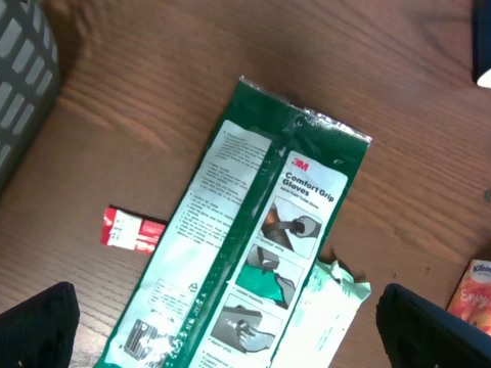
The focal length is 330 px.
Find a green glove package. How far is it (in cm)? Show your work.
Location: (206, 318)
Endpoints: (170, 220), (305, 288)
Size in pixels = √((305 − 170)² + (288 − 220)²) = 151 px
Actual size ≈ 13.2 cm
Depth = focal length × actual size ÷ size in pixels = 330 × 13.2 ÷ 151 = 28.8 cm
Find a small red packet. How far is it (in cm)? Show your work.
Location: (133, 230)
Endpoints: (102, 223), (158, 240)
Size in pixels = √((158 − 102)² + (240 − 223)²) = 59 px
Actual size ≈ 5.3 cm
Depth = focal length × actual size ÷ size in pixels = 330 × 5.3 ÷ 59 = 29.6 cm
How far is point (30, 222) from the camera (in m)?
0.299
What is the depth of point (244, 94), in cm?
32.2
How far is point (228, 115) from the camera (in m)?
0.318
